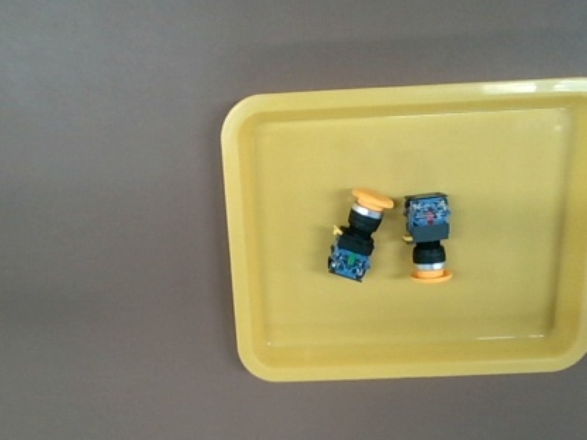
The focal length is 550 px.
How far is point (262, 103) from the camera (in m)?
0.456
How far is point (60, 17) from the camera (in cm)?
46.7
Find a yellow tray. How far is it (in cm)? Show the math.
Pixel: (270, 218)
Opposite edges: (418, 86), (431, 374)
Apparent span = sqrt((431 - 418)^2 + (374 - 86)^2) = 288 px
Physical span: about 26.4 cm
Depth = focal length * physical span / apparent span = 550 * 26.4 / 288 = 50.4 cm
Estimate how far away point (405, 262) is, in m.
0.519
